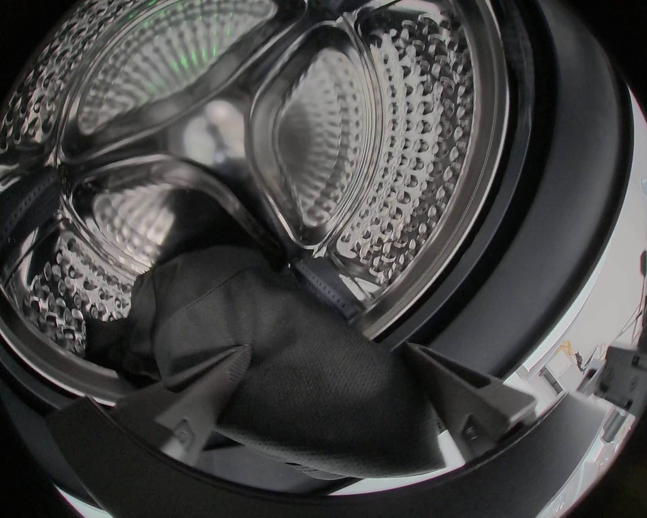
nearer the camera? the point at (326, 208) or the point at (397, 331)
The nearer one is the point at (397, 331).
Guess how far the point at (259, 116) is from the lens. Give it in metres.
It's about 0.160 m away.
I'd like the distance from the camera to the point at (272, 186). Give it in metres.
It's roughly 0.222 m from the lens.
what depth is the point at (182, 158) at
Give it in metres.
That's 0.149 m.
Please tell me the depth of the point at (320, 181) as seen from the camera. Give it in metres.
0.267 m, roughly.
